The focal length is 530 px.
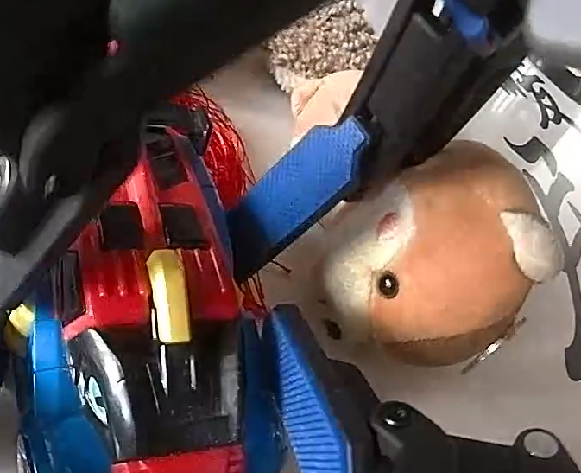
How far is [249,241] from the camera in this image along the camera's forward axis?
16.8 centimetres

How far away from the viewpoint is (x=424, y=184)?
17.0 cm

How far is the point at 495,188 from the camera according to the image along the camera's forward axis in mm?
168

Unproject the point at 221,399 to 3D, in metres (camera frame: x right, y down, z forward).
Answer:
(-0.014, 0.036, 0.113)

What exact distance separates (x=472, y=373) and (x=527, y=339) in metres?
0.074

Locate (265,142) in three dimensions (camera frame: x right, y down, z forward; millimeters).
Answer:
(-13, -51, 290)

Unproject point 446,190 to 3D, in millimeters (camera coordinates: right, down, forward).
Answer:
(52, -13, 169)

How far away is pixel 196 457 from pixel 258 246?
0.246 ft

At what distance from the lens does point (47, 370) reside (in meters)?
0.103

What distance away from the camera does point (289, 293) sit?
23.5 centimetres

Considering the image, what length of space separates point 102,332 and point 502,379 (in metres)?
0.257

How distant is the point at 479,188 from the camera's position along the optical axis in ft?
0.551

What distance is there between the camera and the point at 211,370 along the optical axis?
0.113 meters

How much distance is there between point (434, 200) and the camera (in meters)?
0.168

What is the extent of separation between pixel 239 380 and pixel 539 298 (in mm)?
311

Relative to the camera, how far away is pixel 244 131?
28.7 cm
